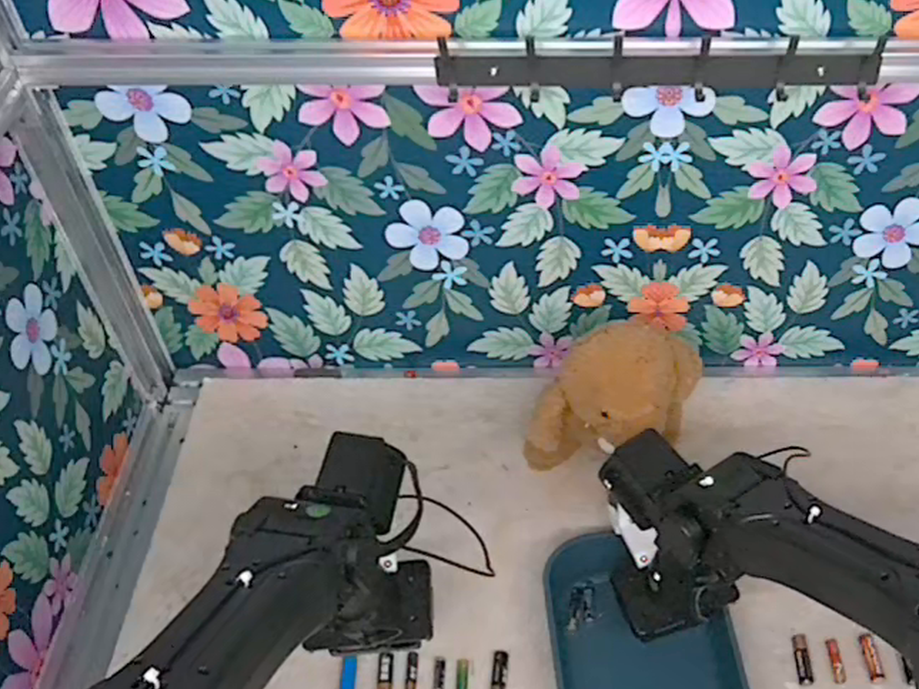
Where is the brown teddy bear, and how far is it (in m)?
(611, 375), 0.982 m
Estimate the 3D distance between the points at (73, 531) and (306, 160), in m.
0.463
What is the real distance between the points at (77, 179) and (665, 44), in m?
0.598
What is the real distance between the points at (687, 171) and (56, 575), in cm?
77.3
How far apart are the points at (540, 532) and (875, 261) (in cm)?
47.7
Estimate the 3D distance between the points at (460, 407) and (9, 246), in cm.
47.4
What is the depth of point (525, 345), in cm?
123.9
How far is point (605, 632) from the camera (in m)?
1.005
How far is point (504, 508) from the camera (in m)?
1.110
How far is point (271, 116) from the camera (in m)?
1.009
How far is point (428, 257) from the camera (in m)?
1.145
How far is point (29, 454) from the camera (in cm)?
103.2
